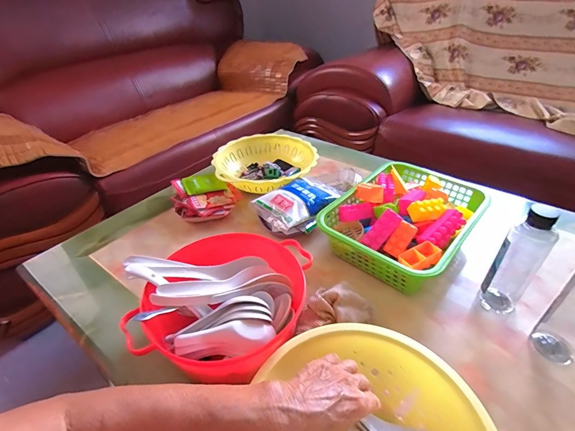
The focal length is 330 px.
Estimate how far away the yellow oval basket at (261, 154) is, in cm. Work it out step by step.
Endpoints: (218, 178), (312, 145)
Actual size ≈ 24.7 cm
Apparent size = √((312 - 218)² + (178 - 145)²) = 100 px
Distance from the camera = focal length · actual size / apparent size = 330 · 24.7 / 100 = 81.5 cm
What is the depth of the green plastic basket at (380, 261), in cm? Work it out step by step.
Endpoints: (345, 191), (450, 262)
Actual size ≈ 23.7 cm
Apparent size = √((450 - 345)² + (262 - 191)²) = 127 px
Distance from the camera = focal length · actual size / apparent size = 330 · 23.7 / 127 = 61.6 cm
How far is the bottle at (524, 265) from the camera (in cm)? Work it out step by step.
Endpoints: (552, 206), (486, 309)
Actual size ≈ 17.5 cm
Apparent size = √((552 - 486)² + (309 - 206)²) = 122 px
Distance from the camera = focal length · actual size / apparent size = 330 · 17.5 / 122 = 47.3 cm
